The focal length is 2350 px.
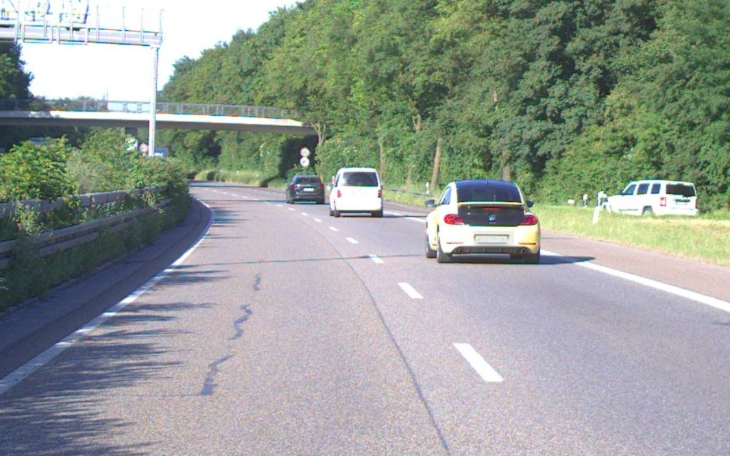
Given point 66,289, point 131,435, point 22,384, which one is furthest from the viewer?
point 66,289

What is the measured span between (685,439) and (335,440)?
6.78 feet

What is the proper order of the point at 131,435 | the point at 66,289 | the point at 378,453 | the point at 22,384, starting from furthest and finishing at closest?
the point at 66,289 > the point at 22,384 > the point at 131,435 > the point at 378,453

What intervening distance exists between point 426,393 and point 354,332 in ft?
20.2

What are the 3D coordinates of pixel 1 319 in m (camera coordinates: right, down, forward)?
(-3.54, 0.89, 22.92)

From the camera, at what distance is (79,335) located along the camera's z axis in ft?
72.9

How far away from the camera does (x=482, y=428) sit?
14455 mm

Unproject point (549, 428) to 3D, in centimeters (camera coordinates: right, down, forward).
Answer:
(113, 123, 1447)

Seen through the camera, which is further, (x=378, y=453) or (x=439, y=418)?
(x=439, y=418)

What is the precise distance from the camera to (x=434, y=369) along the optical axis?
18867mm

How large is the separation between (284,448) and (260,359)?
6.41m

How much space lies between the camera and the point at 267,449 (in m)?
13.1

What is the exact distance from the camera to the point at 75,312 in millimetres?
25654

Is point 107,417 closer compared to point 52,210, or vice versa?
point 107,417

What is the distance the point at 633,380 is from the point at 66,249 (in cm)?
1225

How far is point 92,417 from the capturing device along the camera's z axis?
588 inches

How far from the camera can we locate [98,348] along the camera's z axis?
20.2 meters

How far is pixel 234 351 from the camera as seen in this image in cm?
2033

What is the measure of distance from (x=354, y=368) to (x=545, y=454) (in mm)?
5966

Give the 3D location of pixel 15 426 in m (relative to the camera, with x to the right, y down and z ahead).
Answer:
(-2.12, 1.20, 14.29)

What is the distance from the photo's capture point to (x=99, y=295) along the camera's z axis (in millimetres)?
28711

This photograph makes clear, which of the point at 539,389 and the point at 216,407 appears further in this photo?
the point at 539,389

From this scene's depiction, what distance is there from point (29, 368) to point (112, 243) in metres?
19.5
